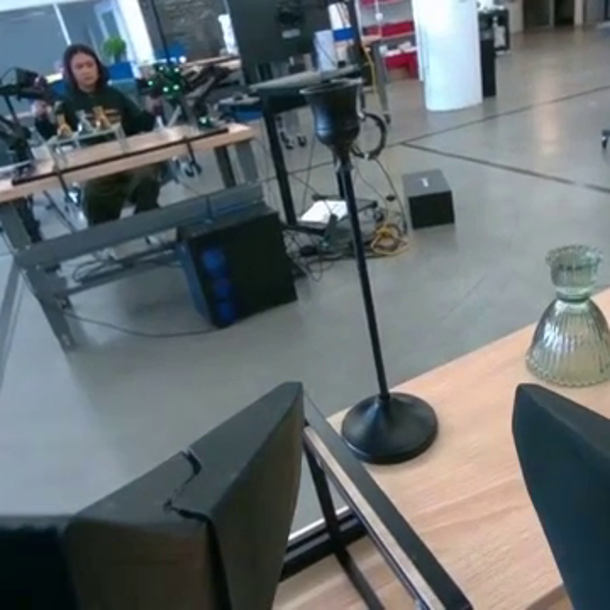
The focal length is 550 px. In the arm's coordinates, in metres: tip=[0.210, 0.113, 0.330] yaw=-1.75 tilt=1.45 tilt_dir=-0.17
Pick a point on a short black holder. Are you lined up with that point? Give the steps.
Short black holder: pixel (392, 424)
Going straight down, the gripper lands: below the picture
Gap right in the picture ~ -0.001 m
Gap up in the picture ~ 0.208 m
Picture right, in the arm's axes = (cos(yaw), sin(yaw)) = (cos(-1.75), sin(-1.75)) = (-0.178, -0.984)
Picture up, in the arm's axes = (-sin(yaw), cos(yaw)) = (0.984, -0.178)
Move = gap right * picture right + gap up * picture up = -0.001 * (-0.178, -0.984) + 0.208 * (0.984, -0.178) = (0.205, -0.036) m
Goal = tip + move = (0.210, 0.113) + (0.205, -0.036) = (0.415, 0.077) m
Length of the move = sqrt(0.205**2 + (-0.036)**2) = 0.208 m
Lined up (within 0.02 m)? 0.208 >= 0.02, so no
